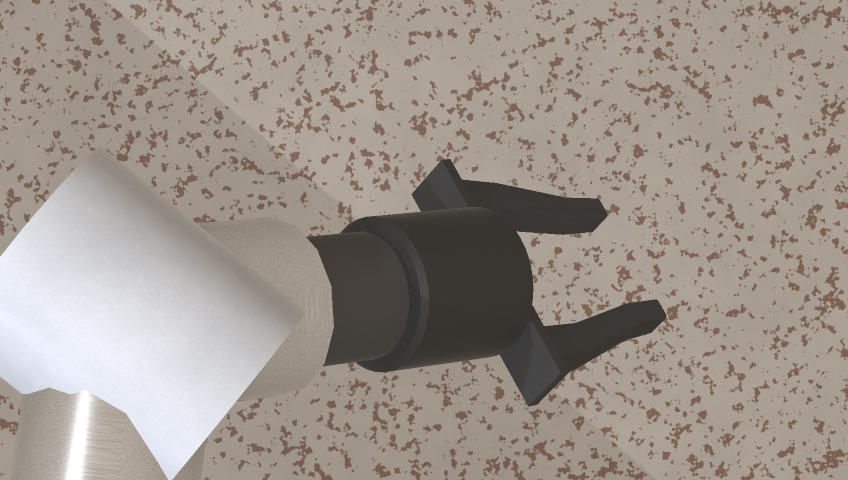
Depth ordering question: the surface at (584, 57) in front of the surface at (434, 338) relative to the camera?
No.
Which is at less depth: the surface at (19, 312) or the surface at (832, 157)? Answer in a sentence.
Of the surface at (19, 312) and the surface at (832, 157), nearest the camera position is the surface at (19, 312).
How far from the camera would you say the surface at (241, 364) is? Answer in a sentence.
The surface at (241, 364) sits 99 cm from the camera.
